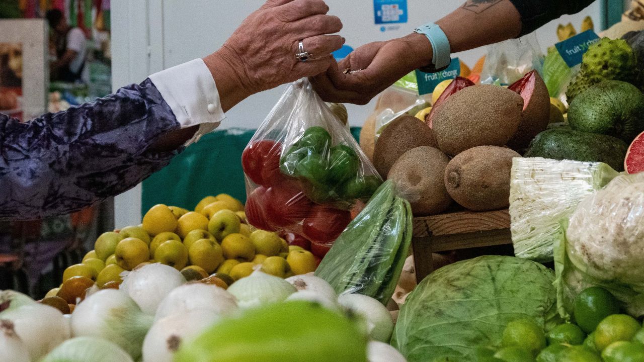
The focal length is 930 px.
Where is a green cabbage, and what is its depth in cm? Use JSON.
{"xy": [473, 307], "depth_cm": 110.7}
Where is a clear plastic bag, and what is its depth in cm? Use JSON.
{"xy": [305, 169], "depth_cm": 125.7}
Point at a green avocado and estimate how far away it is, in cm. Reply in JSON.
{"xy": [577, 148], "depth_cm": 121.6}
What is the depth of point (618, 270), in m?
0.988
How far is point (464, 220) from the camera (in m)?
1.238
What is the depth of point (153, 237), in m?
1.763
